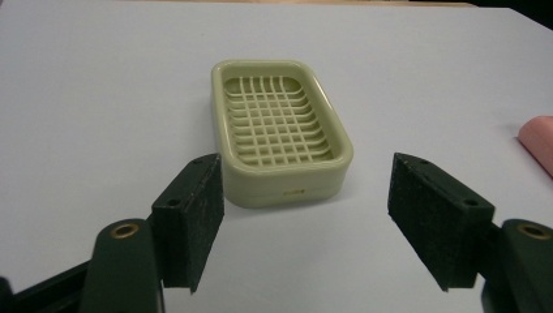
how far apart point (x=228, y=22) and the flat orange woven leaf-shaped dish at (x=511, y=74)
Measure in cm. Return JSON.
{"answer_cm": null}

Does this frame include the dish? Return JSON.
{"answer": true}

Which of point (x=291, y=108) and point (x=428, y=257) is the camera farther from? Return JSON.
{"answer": "point (x=291, y=108)"}

